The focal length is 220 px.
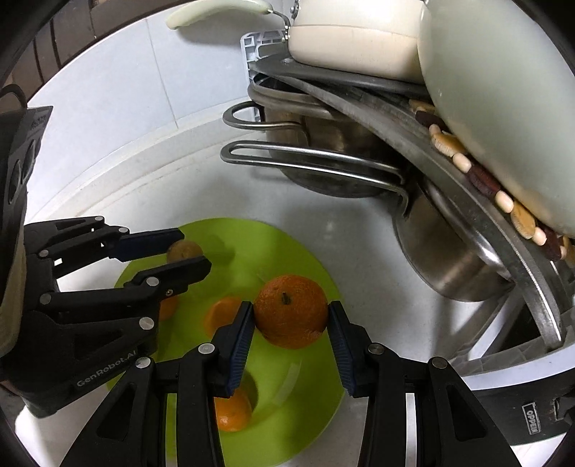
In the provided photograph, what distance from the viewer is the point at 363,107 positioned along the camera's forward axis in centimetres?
10.7

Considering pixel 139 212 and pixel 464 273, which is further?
pixel 139 212

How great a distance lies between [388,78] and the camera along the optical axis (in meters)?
0.121

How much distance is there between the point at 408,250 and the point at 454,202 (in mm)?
115

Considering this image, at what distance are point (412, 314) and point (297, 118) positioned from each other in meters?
0.194

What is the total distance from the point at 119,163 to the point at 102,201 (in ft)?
0.250

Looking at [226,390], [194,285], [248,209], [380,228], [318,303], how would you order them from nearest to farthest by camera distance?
[226,390] → [318,303] → [194,285] → [380,228] → [248,209]

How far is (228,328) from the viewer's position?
0.090 meters

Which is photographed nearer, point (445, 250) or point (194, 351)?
point (194, 351)

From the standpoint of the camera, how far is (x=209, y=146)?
0.315 meters

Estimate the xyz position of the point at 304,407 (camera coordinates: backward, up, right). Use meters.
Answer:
(-0.119, -0.108, 0.009)

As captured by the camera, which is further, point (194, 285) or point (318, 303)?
point (194, 285)

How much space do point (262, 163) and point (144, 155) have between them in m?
0.239

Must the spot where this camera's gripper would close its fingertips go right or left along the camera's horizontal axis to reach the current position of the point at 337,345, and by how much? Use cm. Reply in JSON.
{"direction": "right", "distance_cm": 1.9}

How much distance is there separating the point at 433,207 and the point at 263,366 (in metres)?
0.168

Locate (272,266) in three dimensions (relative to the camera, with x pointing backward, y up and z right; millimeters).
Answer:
(-182, -17, -16)

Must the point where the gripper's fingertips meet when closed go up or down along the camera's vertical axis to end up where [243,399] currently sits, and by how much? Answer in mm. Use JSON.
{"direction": "down", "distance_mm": 62}

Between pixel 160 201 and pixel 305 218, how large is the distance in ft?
0.631

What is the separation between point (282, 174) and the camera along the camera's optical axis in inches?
10.44

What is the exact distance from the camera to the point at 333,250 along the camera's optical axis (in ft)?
0.668

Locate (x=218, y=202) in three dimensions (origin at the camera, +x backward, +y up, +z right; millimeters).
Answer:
(-245, 51, -84)

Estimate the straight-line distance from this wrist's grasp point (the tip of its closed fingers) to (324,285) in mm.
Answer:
42

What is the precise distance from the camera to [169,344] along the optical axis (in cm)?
15.3

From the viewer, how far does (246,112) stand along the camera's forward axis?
298 mm

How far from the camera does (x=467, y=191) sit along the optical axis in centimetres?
6.8

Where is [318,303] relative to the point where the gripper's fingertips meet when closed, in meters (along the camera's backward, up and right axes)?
(0.025, 0.009, 0.012)

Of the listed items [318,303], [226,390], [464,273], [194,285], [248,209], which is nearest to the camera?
[226,390]
